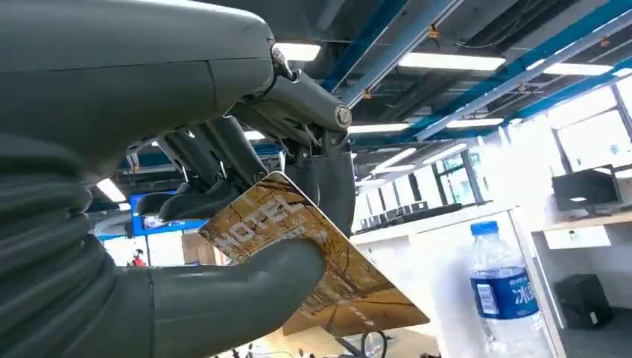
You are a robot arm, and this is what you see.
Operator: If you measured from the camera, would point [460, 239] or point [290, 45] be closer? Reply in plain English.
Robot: Point [460, 239] is nearer the lens.
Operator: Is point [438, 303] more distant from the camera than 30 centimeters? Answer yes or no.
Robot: yes
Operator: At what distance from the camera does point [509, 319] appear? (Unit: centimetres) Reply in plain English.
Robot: Maybe 36.7 centimeters.
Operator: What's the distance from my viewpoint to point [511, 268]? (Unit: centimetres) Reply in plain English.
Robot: I'd estimate 37.6 centimeters.
